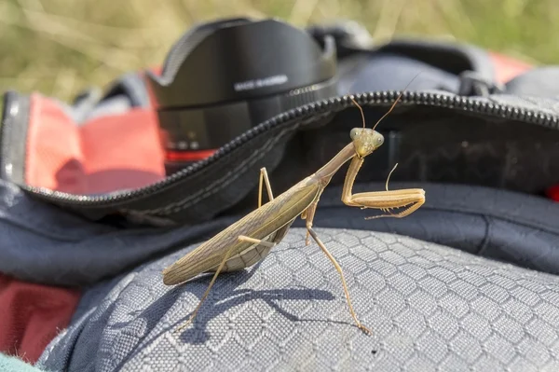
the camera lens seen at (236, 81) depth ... 38.8 centimetres
